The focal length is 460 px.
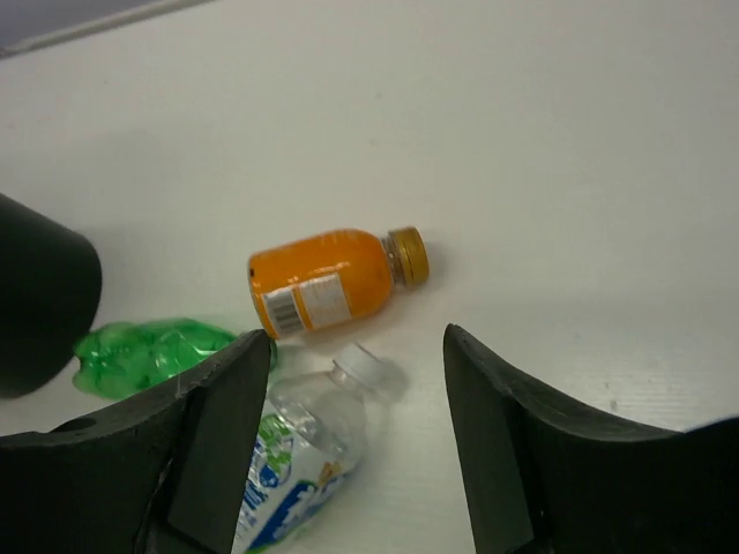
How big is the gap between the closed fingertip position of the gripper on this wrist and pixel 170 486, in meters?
0.078

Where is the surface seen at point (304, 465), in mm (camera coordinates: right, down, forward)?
(-38, 105, 258)

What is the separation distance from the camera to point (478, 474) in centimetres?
10.6

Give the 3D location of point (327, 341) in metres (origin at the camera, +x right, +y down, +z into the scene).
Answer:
(-0.033, 0.046, 0.345)

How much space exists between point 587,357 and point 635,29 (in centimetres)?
27.0

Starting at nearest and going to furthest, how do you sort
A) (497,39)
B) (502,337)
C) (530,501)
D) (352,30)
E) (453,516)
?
(530,501), (453,516), (502,337), (497,39), (352,30)

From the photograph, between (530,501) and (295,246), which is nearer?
(530,501)

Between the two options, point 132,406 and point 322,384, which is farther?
point 322,384

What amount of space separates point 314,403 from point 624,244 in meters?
0.227

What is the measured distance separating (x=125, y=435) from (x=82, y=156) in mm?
572

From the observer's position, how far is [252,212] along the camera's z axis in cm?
41.3

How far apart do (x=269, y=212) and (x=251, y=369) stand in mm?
294

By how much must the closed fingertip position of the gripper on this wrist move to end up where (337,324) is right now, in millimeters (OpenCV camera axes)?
(-21, 15, 198)

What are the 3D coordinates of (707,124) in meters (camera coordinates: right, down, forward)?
(0.233, -0.109, 0.314)

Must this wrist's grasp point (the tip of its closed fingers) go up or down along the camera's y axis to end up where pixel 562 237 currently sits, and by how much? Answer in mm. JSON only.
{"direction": "up", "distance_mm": 49}

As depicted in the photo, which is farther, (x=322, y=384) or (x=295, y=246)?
(x=295, y=246)

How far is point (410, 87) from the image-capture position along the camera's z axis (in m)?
0.409

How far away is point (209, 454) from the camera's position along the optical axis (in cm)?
9.7

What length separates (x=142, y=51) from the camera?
565mm

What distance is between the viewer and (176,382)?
9.9cm

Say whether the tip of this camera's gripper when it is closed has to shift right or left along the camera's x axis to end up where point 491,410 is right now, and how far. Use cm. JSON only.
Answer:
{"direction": "right", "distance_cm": 3.0}

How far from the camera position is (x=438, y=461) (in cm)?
29.1

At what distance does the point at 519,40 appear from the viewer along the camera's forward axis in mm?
391

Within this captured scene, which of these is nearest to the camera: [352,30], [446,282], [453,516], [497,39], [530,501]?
[530,501]

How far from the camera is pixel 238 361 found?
0.385 feet

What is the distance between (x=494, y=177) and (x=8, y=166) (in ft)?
1.949

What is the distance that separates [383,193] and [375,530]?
24.7 cm
